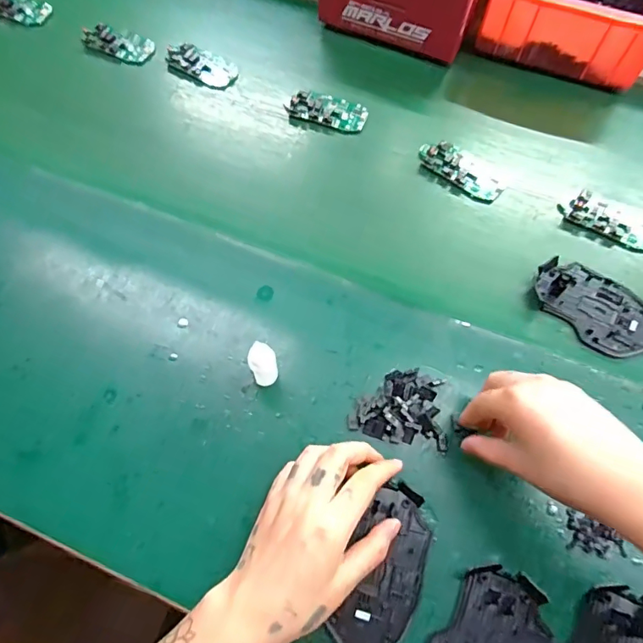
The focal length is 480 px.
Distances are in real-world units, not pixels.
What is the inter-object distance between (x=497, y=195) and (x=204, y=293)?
324mm

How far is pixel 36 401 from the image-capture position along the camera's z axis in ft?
1.34

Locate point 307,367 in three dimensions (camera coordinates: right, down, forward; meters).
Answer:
(-0.012, 0.041, 0.425)

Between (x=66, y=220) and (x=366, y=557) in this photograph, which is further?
(x=66, y=220)

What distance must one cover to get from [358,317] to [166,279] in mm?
187

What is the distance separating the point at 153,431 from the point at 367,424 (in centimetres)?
17.9

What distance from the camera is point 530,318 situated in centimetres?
45.3

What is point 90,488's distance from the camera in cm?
38.3

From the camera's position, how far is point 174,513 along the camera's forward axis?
374mm

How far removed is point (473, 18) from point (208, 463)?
0.59 meters

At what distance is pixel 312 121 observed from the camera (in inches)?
21.75

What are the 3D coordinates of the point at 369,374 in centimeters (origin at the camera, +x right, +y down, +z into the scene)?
(4.2, 4.7, 41.9)

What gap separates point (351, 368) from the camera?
423 millimetres

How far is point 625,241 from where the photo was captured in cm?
48.5

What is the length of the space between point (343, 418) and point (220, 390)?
0.11 m

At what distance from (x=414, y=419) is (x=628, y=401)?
18.6 centimetres

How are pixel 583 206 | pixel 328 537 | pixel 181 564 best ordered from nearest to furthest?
1. pixel 328 537
2. pixel 181 564
3. pixel 583 206

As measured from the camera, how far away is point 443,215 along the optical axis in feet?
1.67

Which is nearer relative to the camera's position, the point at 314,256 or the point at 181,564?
the point at 181,564

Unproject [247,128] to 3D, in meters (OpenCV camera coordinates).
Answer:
(-0.086, -0.226, 0.551)

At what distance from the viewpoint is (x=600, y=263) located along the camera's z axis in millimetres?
477

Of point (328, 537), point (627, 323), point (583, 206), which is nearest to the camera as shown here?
point (328, 537)

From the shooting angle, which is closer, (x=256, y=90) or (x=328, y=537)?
(x=328, y=537)
